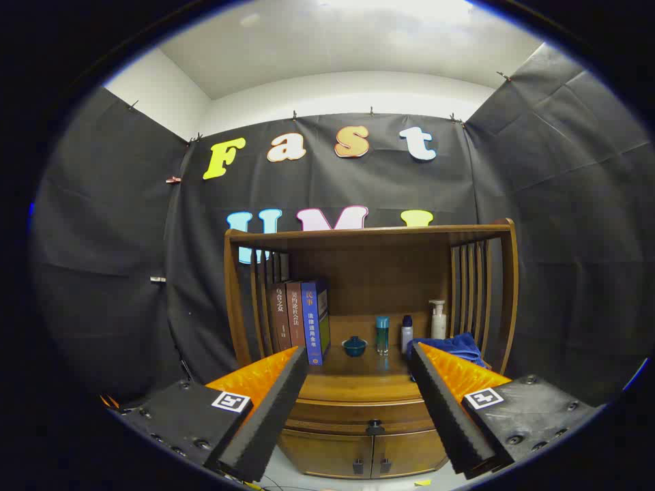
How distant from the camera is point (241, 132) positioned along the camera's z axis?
1250mm

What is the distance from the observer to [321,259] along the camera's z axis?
2.394ft

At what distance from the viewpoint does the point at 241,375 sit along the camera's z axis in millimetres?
92

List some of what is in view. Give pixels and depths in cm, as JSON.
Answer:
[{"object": "wooden cabinet", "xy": [366, 409], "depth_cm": 30.5}, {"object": "blue cloth", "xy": [452, 346], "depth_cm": 41.7}, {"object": "small teal dish", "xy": [354, 346], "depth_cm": 56.2}]

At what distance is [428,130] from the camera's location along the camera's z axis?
1144mm

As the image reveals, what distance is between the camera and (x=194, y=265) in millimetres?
1081

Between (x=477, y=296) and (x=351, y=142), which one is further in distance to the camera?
(x=351, y=142)

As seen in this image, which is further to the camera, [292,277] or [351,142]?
[351,142]

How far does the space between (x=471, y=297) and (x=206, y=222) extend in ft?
4.196

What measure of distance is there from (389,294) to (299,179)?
32.84 inches

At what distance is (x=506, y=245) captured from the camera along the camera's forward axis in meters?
0.323

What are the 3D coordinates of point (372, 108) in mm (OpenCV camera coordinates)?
(275, -1116, 1262)

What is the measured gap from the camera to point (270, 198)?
3.728ft

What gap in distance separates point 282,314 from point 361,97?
1678 mm

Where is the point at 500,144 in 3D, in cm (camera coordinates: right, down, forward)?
(91.9, -66.7, 82.9)

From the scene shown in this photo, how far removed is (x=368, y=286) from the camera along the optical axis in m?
0.687

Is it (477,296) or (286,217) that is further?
(286,217)

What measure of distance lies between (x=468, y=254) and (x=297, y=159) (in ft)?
3.412
